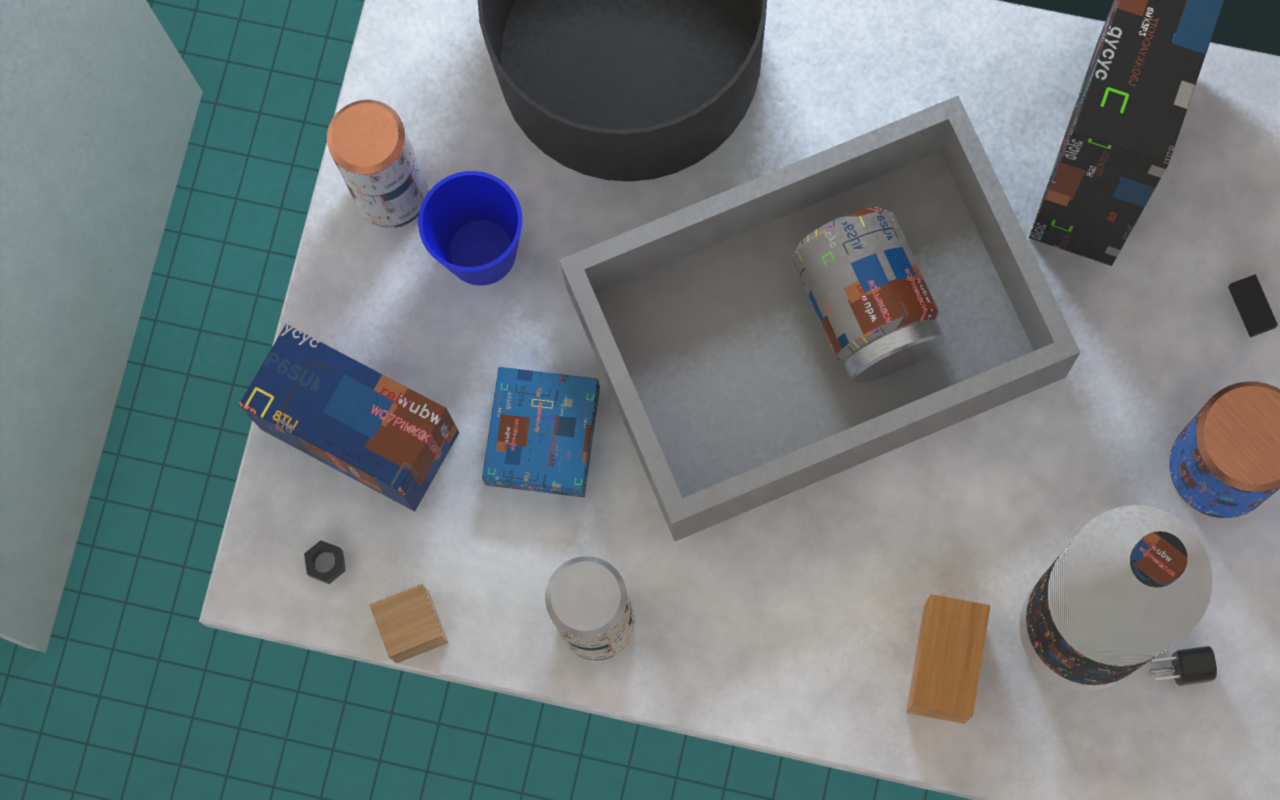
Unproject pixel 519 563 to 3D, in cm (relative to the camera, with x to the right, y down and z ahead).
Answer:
(-8.4, 11.5, 169.7)

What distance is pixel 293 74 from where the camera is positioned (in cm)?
248.6

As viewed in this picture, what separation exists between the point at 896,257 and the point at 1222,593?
32.4 centimetres

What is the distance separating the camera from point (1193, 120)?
1.749 metres

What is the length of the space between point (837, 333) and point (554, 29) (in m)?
0.323

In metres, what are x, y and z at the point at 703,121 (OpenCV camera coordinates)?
(0.044, -0.192, 1.671)

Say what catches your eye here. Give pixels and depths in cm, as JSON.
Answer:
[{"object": "box", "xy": [350, 417], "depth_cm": 163.9}]

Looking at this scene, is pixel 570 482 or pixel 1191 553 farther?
pixel 570 482

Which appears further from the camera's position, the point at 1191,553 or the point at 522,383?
the point at 522,383

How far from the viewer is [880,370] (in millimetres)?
1679

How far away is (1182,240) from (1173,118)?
0.779ft

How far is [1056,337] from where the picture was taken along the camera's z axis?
164.1 cm

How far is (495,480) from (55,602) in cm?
83.6

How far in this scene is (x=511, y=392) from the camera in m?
1.695

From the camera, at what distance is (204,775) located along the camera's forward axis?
233.2cm

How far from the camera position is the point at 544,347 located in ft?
5.677

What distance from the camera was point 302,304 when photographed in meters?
1.744
